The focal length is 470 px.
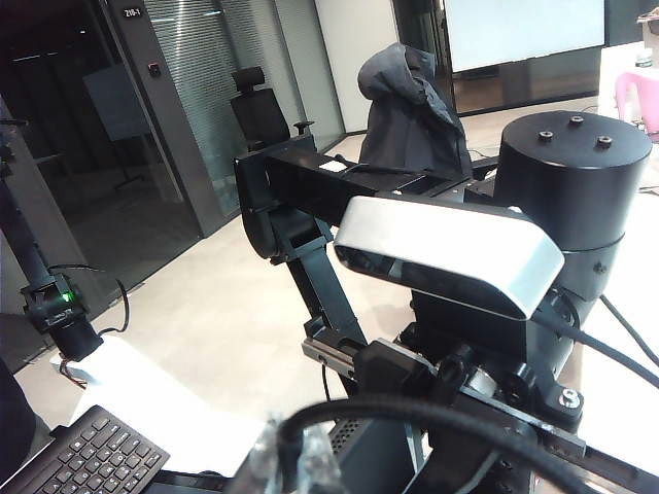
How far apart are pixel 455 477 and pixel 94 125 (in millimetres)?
3806

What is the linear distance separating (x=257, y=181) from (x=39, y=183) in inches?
119.51

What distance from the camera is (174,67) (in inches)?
143.23

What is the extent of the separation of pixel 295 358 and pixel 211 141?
7.856 ft

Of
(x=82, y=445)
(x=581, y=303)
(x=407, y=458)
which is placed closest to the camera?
(x=82, y=445)

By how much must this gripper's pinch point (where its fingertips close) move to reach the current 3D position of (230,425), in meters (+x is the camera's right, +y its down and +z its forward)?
(-0.163, 0.256, 0.670)

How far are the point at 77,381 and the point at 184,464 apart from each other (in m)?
0.28

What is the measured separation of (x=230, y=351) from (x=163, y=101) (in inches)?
84.42

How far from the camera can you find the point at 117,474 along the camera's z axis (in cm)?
70.1

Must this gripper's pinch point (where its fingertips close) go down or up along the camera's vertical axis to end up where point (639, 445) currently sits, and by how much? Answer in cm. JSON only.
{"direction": "down", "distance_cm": 20.4}

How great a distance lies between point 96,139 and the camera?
3.41 meters

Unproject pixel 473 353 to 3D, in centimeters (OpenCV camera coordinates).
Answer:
(5.9, 4.6, 20.1)

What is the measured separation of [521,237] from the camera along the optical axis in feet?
0.45

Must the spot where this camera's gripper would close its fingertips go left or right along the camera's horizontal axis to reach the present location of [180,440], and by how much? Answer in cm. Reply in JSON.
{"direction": "left", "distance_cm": 24.1}

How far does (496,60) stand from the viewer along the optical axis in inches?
147.29

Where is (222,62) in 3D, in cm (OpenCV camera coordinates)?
(-96.9, -157.7, 404.5)

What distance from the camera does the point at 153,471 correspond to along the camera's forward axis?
707 mm

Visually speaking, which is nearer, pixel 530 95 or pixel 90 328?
pixel 90 328

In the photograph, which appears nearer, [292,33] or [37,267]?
[37,267]

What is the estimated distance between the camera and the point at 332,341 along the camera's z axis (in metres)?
0.26

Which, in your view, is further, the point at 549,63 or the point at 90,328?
the point at 549,63

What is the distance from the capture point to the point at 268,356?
7.438 ft

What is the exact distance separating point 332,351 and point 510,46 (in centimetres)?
399.6

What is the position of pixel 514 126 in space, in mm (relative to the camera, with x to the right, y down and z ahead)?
(89, -60, 235)

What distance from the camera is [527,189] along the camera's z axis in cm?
21.7

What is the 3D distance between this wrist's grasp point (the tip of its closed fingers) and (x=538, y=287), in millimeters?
85

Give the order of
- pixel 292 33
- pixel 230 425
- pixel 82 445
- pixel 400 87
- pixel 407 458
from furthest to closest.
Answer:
pixel 292 33, pixel 400 87, pixel 230 425, pixel 407 458, pixel 82 445
